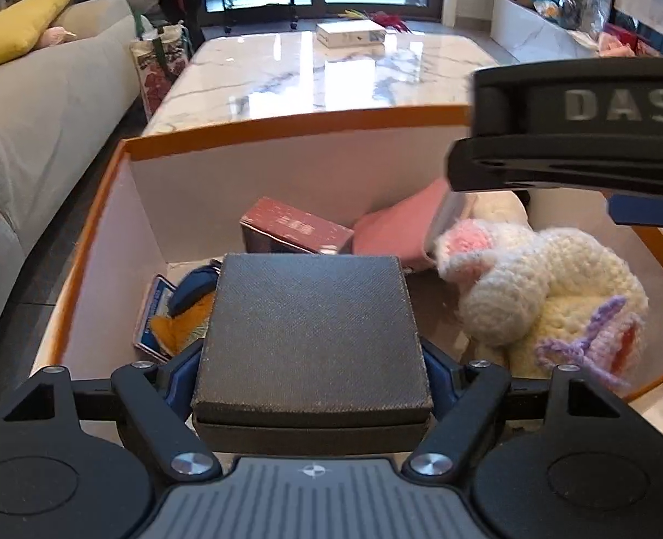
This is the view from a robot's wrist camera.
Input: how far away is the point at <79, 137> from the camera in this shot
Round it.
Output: About 81 centimetres.
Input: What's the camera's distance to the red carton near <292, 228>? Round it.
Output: 20 centimetres from the camera.
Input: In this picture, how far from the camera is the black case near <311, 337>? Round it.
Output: 12 centimetres or so.
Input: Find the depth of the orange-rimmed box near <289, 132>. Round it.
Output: The orange-rimmed box near <289, 132> sits about 23 centimetres away.
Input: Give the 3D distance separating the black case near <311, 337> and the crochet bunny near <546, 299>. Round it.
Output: The distance is about 8 centimetres.
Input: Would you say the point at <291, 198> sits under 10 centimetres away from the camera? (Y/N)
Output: N
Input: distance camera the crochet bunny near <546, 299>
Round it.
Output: That's 13 centimetres.
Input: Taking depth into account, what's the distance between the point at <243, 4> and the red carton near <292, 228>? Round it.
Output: They're about 245 centimetres apart.
